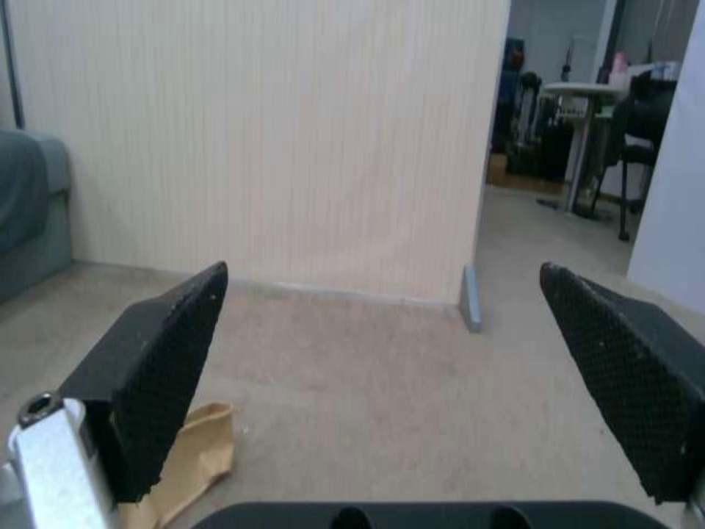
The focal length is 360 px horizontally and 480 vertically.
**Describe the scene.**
A gripper with two dark, textured fingers is open above a beige floor, with a crumpled tan item near the left finger. A pale, striped partition stands ahead, with part of a grey-blue upholstered piece of furniture to the left. Through a gap on the right, a round table and a dark chair are visible in the background.

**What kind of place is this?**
An indoor room with a beige floor

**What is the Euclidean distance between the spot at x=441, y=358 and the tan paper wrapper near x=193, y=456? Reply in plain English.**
Around 59cm.

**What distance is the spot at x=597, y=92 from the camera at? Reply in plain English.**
About 262cm.

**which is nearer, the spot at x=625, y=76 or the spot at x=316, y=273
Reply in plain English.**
The spot at x=316, y=273 sits closer.

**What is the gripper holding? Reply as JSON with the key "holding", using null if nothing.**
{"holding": null}

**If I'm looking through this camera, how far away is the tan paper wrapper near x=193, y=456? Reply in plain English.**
Roughly 50cm.

